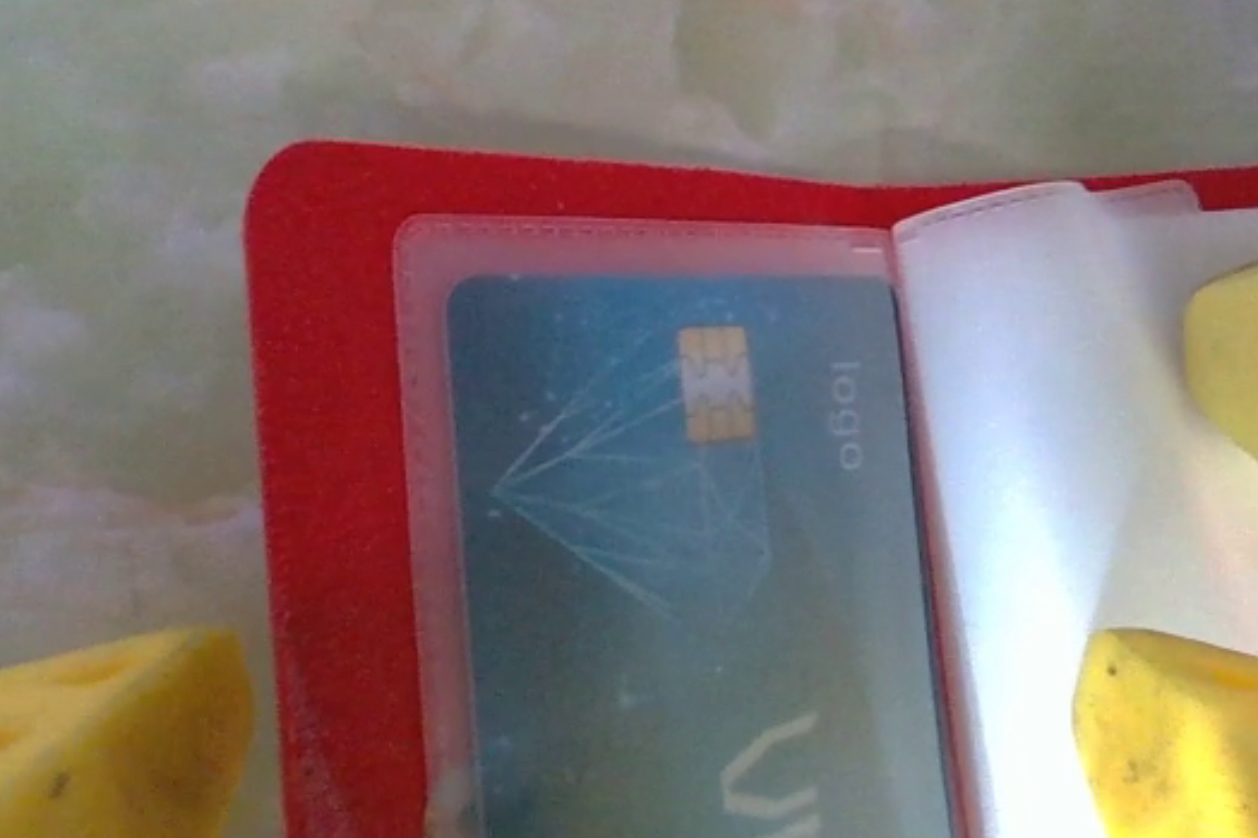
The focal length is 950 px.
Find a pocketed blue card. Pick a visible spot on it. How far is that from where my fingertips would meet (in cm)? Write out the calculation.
Where the fingertips would meet: pixel (659, 618), depth ≈ 9.5 cm
Pocketed blue card: pixel (699, 618), depth ≈ 9.9 cm
Forward = object depth − fingertip depth = 9.9 − 9.5 = 0.4 cm
Right of the fingertips ≈ 0.4 cm
Down from the fingertips ≈ 0.1 cm
Total distance = √(forward² + right² + down²) = √(0.4² + 0.4² + 0.1²) = 0.6 cm
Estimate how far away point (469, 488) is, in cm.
9.5
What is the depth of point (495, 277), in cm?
9.7
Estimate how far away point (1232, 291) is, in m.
0.098
